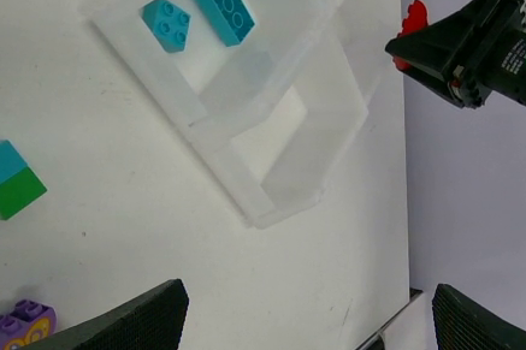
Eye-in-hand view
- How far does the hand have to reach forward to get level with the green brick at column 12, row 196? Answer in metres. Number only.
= 0.114
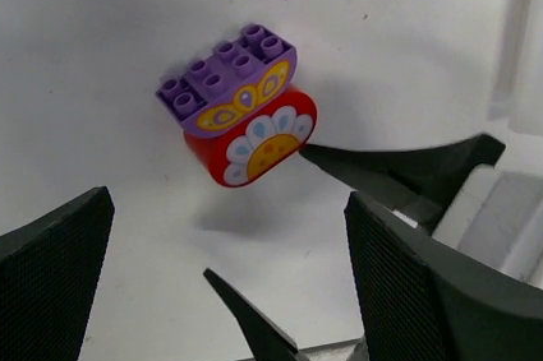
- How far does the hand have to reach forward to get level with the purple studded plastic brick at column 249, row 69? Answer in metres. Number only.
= 0.086
